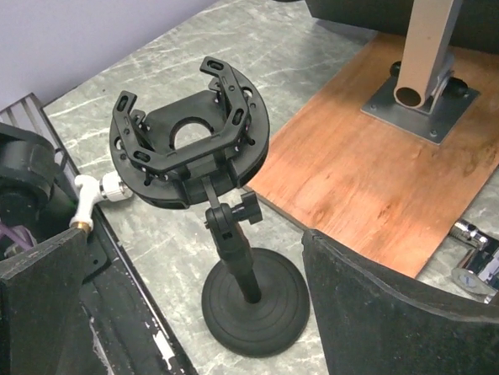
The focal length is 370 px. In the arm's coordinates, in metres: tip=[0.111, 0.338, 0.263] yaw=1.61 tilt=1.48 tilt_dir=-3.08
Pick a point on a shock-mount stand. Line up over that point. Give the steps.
Shock-mount stand: pixel (256, 293)
Where the gripper would land: (261, 353)
Error right in the picture ≈ 0.002 m
Error up in the picture ≈ 0.046 m
Picture right, in the arm's axes = (cos(yaw), sin(yaw)) = (cos(1.61), sin(1.61)) = (-0.039, 0.999)
Picture up, in the arm's axes = (-sin(yaw), cos(yaw)) = (-0.999, -0.039)
Move = error right × picture right + error up × picture up = 0.002 × (-0.039, 0.999) + 0.046 × (-0.999, -0.039) = (-0.046, 0.000) m
Goal = tip + move = (0.111, 0.338) + (-0.046, 0.000) = (0.065, 0.338) m
Length of the move = √((-0.046)² + 0.000²) = 0.046 m
Already lined up (within 0.02 m)? 0.046 ≥ 0.02, so no
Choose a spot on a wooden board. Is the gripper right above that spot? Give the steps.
Wooden board: pixel (377, 187)
Where the gripper would land: (261, 353)
Error right in the picture ≈ 0.141 m
Error up in the picture ≈ 0.163 m
Picture right, in the arm's axes = (cos(yaw), sin(yaw)) = (cos(1.61), sin(1.61)) = (-0.039, 0.999)
Picture up, in the arm's axes = (-sin(yaw), cos(yaw)) = (-0.999, -0.039)
Move = error right × picture right + error up × picture up = 0.141 × (-0.039, 0.999) + 0.163 × (-0.999, -0.039) = (-0.168, 0.135) m
Goal = tip + move = (0.111, 0.338) + (-0.168, 0.135) = (-0.057, 0.473) m
Length of the move = √((-0.168)² + 0.135²) = 0.216 m
Lined up (within 0.02 m)? 0.216 ≥ 0.02, so no
